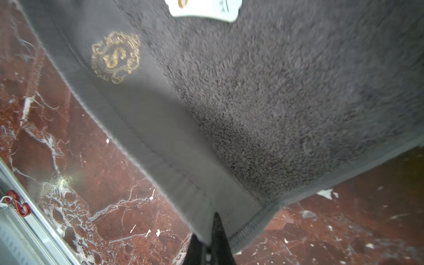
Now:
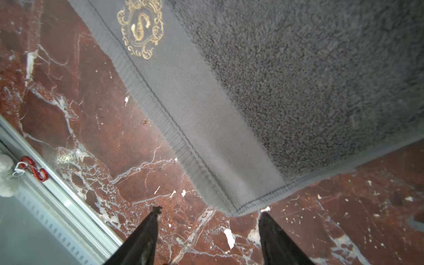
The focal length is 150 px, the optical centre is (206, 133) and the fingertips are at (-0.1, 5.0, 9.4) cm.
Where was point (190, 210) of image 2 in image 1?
[164, 251]
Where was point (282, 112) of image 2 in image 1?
[244, 139]
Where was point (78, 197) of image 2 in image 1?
[56, 234]
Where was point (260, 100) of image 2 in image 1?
[223, 127]
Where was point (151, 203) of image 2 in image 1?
[127, 242]
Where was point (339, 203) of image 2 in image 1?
[305, 248]
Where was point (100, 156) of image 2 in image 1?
[80, 192]
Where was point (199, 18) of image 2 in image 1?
[170, 55]
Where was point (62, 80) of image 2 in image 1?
[53, 122]
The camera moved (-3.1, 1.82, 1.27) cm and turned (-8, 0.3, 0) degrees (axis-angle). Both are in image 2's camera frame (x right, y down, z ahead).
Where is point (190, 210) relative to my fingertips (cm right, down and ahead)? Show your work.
Same point in image 1: (164, 251)
Lens distortion: small
Without the rotation = (164, 251) rotated by (8, -0.3, 0) degrees = (167, 220)
Disparity in x = 167 − 190 = -23 px
Pixels from centre = 167 − 206 = -39 px
Depth = (focal length × move right − pixels from centre × move ahead) ÷ disparity = (150 × (-3.1) − (-39) × 1.27) ÷ (-23) = (-465 − (-49.53)) ÷ (-23) = -415.47 ÷ (-23) = 18.1 cm
Right of the camera ≈ -2.0 cm
Down from the camera ≈ 8.8 cm
From the fingertips = (right, down, depth) − fingertips = (-2.0, 8.8, 18.1) − (-0.1, 5.0, 9.4) = (-1.9, 3.8, 8.7) cm
Between the fingers? no
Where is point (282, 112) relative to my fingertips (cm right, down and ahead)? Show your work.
Same point in image 1: (244, 139)
Lens distortion: small
Without the rotation = (244, 139) rotated by (8, -0.3, 0) degrees = (243, 118)
Disparity in x = 243 − 282 = -39 px
Pixels from centre = 243 − 206 = 37 px
Depth = (focal length × move right − pixels from centre × move ahead) ÷ disparity = (150 × (-3.1) − 37 × 1.27) ÷ (-39) = (-465 − 46.99) ÷ (-39) = -511.99 ÷ (-39) = 13.1 cm
Right of the camera = (x − centre x) × depth ÷ focal length = (282 − 206) × 13.1 ÷ 150 = 6.6 cm
Down from the camera = (y − centre y) × depth ÷ focal length = (112 − 133) × 13.1 ÷ 150 = -1.8 cm
From the fingertips = (right, down, depth) − fingertips = (6.6, -1.8, 13.1) − (-0.1, 5.0, 9.4) = (6.7, -6.8, 3.7) cm
Between the fingers? no
